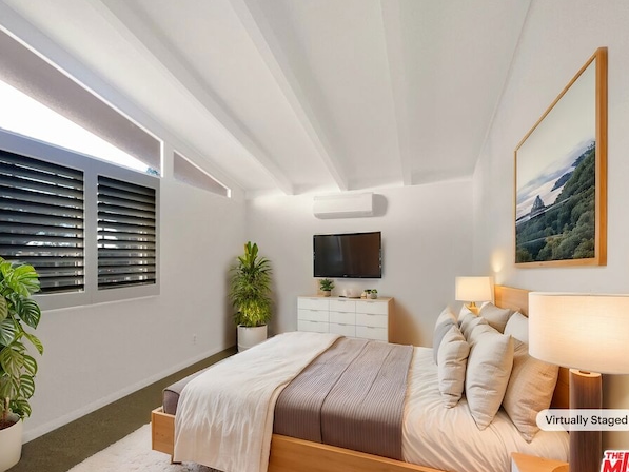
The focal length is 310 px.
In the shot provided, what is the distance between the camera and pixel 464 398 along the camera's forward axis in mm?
1675

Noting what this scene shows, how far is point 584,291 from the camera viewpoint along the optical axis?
4.42 ft

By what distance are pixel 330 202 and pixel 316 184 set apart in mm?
496

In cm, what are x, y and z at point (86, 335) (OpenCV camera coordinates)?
(-209, 92, 284)

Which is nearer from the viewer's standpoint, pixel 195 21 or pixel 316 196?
pixel 195 21

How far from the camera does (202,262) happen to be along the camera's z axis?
14.3 ft

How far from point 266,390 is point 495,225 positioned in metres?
2.49

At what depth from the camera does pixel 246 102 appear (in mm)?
3203

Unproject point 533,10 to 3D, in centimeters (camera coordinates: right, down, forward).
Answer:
(135, -139, 186)

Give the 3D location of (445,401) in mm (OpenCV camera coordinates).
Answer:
(708, 897, 1630)

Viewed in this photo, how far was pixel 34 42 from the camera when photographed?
8.07ft

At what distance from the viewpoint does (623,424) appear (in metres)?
1.08

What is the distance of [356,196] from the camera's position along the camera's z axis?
455 centimetres

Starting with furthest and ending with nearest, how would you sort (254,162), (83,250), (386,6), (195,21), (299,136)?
(254,162) → (299,136) → (83,250) → (195,21) → (386,6)

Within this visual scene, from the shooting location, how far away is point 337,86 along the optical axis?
2.90m

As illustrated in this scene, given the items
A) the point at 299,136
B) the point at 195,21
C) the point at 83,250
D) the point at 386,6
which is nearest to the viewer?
the point at 386,6

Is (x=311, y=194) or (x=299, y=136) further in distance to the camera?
(x=311, y=194)

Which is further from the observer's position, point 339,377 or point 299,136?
point 299,136

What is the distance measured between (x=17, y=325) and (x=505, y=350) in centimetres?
284

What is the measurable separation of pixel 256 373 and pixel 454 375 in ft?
4.08

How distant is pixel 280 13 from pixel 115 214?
2.41 metres

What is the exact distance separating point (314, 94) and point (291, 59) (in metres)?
0.48

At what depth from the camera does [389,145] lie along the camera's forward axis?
382cm
